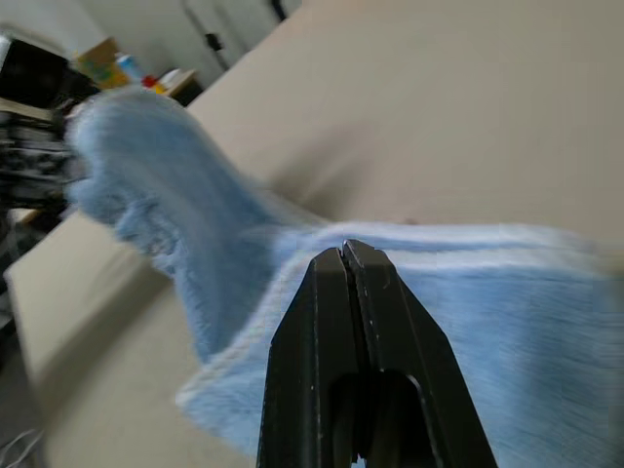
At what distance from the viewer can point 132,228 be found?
7.69 inches

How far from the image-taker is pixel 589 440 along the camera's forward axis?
0.326 feet

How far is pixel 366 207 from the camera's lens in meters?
0.247

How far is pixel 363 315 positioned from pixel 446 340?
15 mm

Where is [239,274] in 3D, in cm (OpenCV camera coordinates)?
(-3.7, 2.2, 21.0)

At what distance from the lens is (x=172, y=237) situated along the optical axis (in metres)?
0.194

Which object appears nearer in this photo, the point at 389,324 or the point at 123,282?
the point at 389,324

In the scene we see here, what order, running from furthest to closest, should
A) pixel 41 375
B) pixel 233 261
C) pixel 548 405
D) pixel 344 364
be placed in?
pixel 41 375, pixel 233 261, pixel 548 405, pixel 344 364

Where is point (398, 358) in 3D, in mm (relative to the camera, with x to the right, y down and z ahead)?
(14, 20, 60)

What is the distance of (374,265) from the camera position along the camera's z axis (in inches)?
3.07

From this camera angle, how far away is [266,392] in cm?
6.1

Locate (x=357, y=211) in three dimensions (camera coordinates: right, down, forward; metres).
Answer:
(0.032, -0.015, 0.249)

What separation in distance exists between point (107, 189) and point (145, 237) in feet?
0.103

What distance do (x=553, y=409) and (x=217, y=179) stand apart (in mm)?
199

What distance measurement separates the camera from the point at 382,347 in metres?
0.061

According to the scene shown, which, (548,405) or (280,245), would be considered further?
(280,245)

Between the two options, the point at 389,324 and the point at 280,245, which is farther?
the point at 280,245

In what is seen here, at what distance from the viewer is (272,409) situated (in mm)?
58

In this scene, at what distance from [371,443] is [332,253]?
39 mm

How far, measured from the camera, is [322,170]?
0.311m

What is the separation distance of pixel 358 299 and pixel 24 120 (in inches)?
10.46

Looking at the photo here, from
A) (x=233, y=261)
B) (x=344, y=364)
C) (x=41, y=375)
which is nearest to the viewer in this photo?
(x=344, y=364)

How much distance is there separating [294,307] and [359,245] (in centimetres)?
2.5
